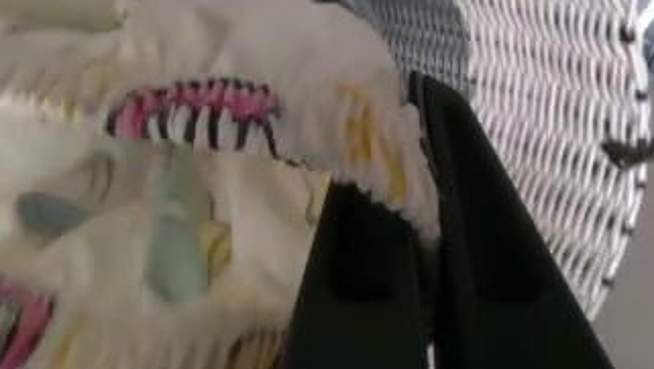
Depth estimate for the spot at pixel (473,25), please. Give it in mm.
Approximately 467 millimeters
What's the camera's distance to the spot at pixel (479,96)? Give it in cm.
Approximately 49.6 centimeters
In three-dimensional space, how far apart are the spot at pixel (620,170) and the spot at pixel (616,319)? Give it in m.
Approximately 0.609 meters
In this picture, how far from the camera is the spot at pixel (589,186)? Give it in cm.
Approximately 44.2 centimeters
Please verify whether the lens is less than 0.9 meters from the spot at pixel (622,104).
Yes
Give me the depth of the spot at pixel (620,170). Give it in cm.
Approximately 42.5 centimeters
